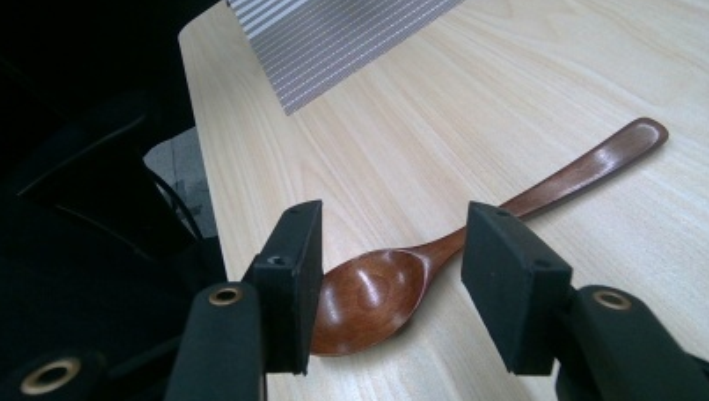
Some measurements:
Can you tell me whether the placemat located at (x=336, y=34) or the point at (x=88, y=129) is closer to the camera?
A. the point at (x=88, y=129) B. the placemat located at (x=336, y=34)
B. the placemat located at (x=336, y=34)
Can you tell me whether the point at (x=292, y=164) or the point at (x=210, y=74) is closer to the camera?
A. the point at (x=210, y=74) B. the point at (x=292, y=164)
B. the point at (x=292, y=164)
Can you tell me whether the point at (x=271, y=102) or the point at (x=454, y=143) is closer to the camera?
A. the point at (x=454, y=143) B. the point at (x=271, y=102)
A. the point at (x=454, y=143)
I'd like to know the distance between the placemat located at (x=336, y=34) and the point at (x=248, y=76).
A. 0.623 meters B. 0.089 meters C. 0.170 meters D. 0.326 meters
B. 0.089 meters
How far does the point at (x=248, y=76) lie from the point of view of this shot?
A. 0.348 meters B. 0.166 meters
A. 0.348 meters
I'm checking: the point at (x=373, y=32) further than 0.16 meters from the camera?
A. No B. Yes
B. Yes
